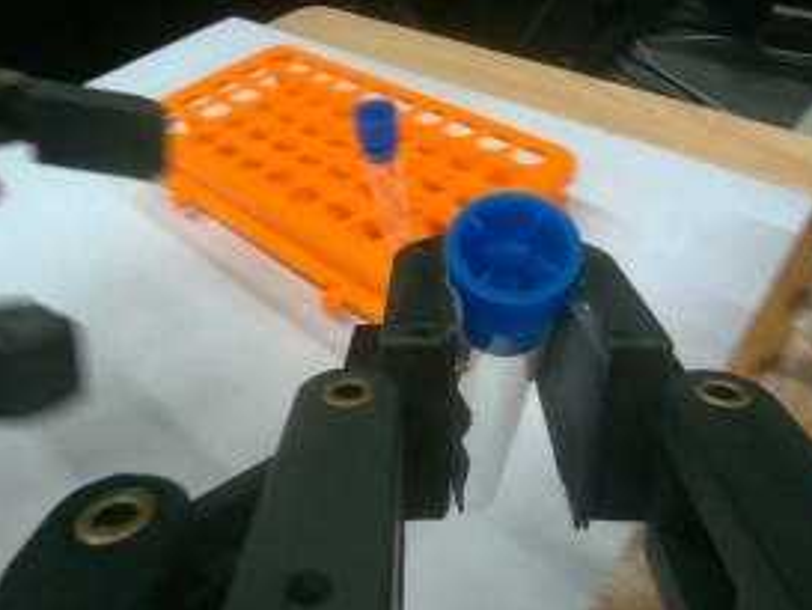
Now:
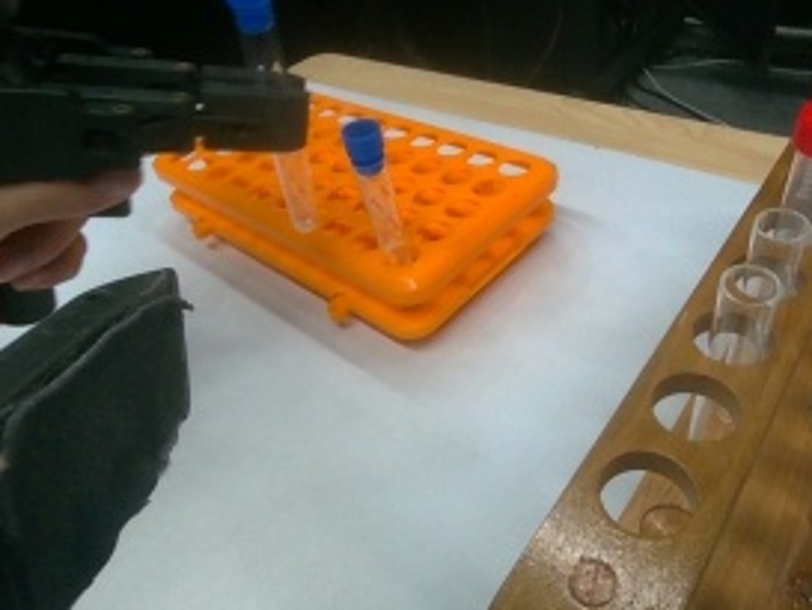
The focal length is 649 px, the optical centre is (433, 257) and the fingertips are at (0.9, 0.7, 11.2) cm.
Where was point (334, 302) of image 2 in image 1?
[328, 292]
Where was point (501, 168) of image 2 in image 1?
[515, 154]
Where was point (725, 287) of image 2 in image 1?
[807, 341]
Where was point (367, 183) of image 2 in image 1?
[372, 166]
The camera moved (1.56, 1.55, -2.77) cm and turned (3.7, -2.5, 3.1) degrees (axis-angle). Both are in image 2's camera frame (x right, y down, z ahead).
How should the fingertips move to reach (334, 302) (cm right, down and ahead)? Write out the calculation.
In image 1: (328, 292)
Lens distortion: small
Corrected for the turn = (328, 292) rotated by (-3.7, 2.5, -3.1) degrees = (360, 339)
Disparity in y = 339 - 302 = 37 px
Pixels from centre = 339 - 257 = 82 px
Depth = (focal length × move down - pixels from centre × move ahead) / disparity = (649 × 1.55 - 82 × (-2.77)) / 37 = (1005.95 - (-227.14)) / 37 = 1233.09 / 37 = 33.3 cm
Right of the camera = (x - centre x) × depth / focal length = (334 - 433) × 33.3 / 649 = -5.1 cm
Down from the camera = (y - centre y) × depth / focal length = (302 - 257) × 33.3 / 649 = 2.3 cm
Offset = (right, down, depth) - fingertips = (-5.1, 2.3, 33.3) - (0.9, 0.7, 11.2) = (-6.0, 1.6, 22.1) cm
Between the fingers? no
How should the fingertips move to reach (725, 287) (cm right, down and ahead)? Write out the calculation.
In image 1: (807, 341)
Lens distortion: small
Corrected for the turn = (807, 341) rotated by (-3.7, 2.5, -3.1) degrees = (855, 365)
Disparity in x = 855 - 725 = 130 px
Pixels from centre = 855 - 433 = 422 px
Depth = (focal length × move right - pixels from centre × move ahead) / disparity = (649 × 1.56 - 422 × (-2.77)) / 130 = (1012.44 - (-1168.94)) / 130 = 2181.38 / 130 = 16.8 cm
Right of the camera = (x - centre x) × depth / focal length = (725 - 433) × 16.8 / 649 = 7.6 cm
Down from the camera = (y - centre y) × depth / focal length = (287 - 257) × 16.8 / 649 = 0.8 cm
Offset = (right, down, depth) - fingertips = (7.6, 0.8, 16.8) - (0.9, 0.7, 11.2) = (6.7, 0.1, 5.6) cm
Between the fingers? no
